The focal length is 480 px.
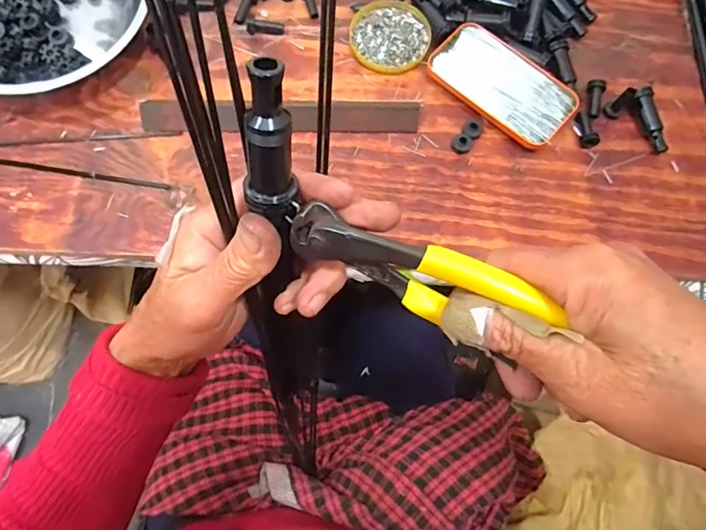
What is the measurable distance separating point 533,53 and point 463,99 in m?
0.09

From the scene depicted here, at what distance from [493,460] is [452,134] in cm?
33.0

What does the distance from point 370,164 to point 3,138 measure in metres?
0.36

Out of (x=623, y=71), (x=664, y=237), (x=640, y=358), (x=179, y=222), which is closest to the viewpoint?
(x=640, y=358)

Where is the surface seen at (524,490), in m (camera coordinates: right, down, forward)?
(0.229, 0.299, 0.665)

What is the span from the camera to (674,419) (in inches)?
6.48

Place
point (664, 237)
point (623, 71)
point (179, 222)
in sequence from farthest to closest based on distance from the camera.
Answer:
point (623, 71) → point (664, 237) → point (179, 222)

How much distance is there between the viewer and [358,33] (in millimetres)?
495

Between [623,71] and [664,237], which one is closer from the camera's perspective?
[664,237]

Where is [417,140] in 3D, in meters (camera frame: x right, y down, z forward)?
(0.064, -0.124, 0.471)

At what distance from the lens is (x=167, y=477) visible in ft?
1.75

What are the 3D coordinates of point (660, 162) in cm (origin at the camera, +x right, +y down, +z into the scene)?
(30.6, -10.3, 47.0)

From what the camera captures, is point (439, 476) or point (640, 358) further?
point (439, 476)

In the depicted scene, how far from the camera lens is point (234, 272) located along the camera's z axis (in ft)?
0.75

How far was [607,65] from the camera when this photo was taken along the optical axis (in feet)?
1.64

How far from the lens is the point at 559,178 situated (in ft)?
1.52

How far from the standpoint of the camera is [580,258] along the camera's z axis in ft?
0.61

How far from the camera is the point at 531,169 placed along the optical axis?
0.47 m

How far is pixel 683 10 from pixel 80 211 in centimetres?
67.1

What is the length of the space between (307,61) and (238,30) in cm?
8.1

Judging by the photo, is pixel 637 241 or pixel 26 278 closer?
pixel 637 241

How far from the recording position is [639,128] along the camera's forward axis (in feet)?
1.56

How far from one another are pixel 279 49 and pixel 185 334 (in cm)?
36.7
